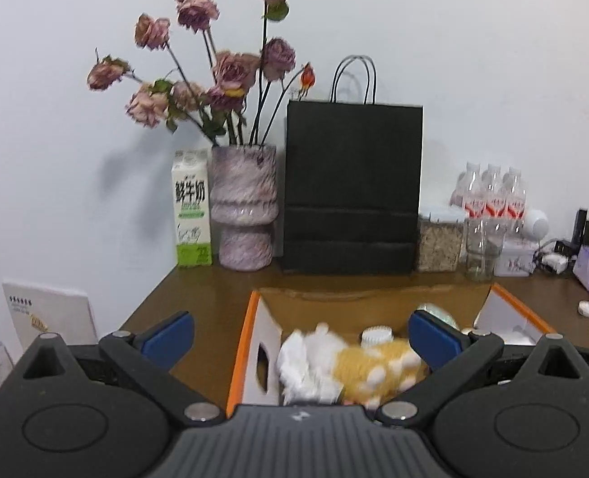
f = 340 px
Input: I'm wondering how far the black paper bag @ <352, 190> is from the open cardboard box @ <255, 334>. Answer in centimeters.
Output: A string stretched from the open cardboard box @ <255, 334> to the black paper bag @ <352, 190> would measure 36.4 centimeters.
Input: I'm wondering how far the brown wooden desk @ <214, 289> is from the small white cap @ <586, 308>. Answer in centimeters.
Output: A string stretched from the small white cap @ <586, 308> to the brown wooden desk @ <214, 289> would measure 68.4 centimeters.
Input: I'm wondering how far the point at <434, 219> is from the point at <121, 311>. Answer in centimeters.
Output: A string stretched from the point at <121, 311> to the point at <434, 219> would measure 82.2 centimeters.
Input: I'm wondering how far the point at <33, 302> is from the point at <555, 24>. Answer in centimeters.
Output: A string stretched from the point at <555, 24> to the point at <33, 302> would measure 177.0 centimeters.
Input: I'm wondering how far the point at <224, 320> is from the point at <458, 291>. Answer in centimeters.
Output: A string stretched from the point at <458, 291> to the point at <224, 320> would measure 33.3 centimeters.
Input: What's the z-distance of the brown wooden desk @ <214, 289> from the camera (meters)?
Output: The z-distance from the camera to the brown wooden desk @ <214, 289> is 0.578 meters.
